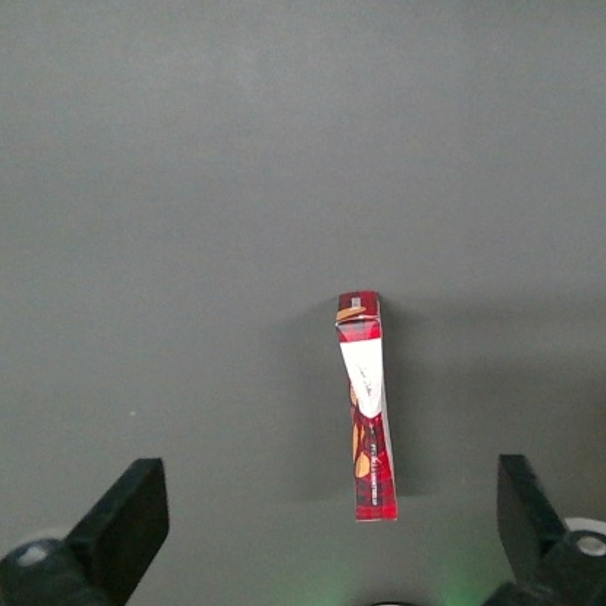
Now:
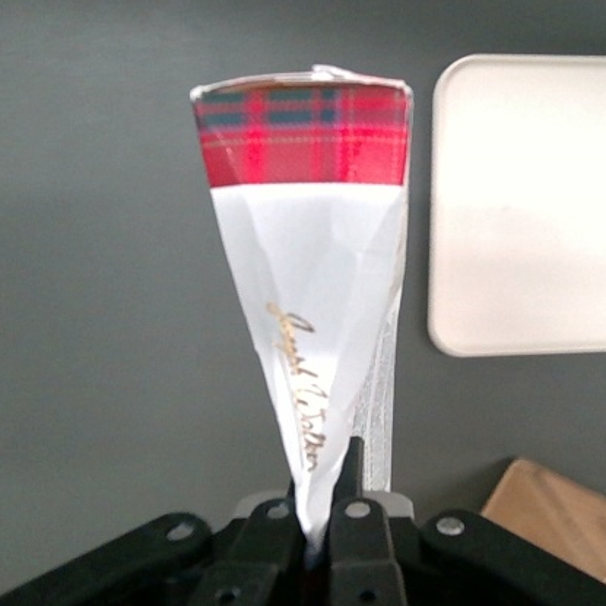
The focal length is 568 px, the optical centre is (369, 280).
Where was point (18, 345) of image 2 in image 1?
[315, 238]
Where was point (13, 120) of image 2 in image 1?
[313, 44]
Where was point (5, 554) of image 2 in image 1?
[304, 426]
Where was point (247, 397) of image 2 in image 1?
[507, 274]
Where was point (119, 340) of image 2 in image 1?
[397, 229]
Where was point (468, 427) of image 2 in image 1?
out of view
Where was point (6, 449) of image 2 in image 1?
[305, 331]
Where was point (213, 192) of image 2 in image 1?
moved
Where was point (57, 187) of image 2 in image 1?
[347, 98]
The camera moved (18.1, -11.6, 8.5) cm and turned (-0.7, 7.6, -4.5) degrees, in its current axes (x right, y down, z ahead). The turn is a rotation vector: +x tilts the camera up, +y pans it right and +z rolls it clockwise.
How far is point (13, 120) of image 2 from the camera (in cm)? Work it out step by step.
In image 1: (313, 44)
Lens distortion: small
Without the rotation = (313, 44) rotated by (0.7, -7.6, 4.5) degrees = (255, 24)
Shift in x = 255 - 13 = 242 px
Pixels from centre = 255 - 369 = -114 px
Depth = (focal length * move right - pixels from centre * move ahead) / shift = (568 * 18.1 - (-114) * 8.5) / 242 = (10280.8 - (-969)) / 242 = 11249.8 / 242 = 46.5 cm
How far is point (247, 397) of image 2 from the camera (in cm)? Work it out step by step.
In image 1: (507, 274)
Lens distortion: small
Without the rotation = (507, 274) rotated by (0.7, -7.6, 4.5) degrees = (430, 275)
Shift in x = 430 - 247 = 183 px
Pixels from centre = 430 - 369 = 61 px
Depth = (focal length * move right - pixels from centre * move ahead) / shift = (568 * 18.1 - 61 * 8.5) / 183 = (10280.8 - 518.5) / 183 = 9762.3 / 183 = 53.3 cm
